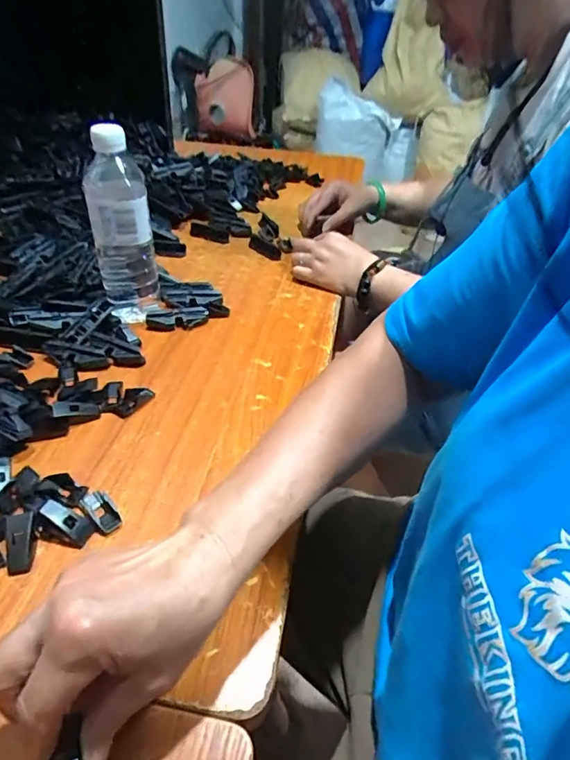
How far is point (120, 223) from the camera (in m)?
0.517
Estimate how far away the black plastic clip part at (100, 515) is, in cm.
37.0
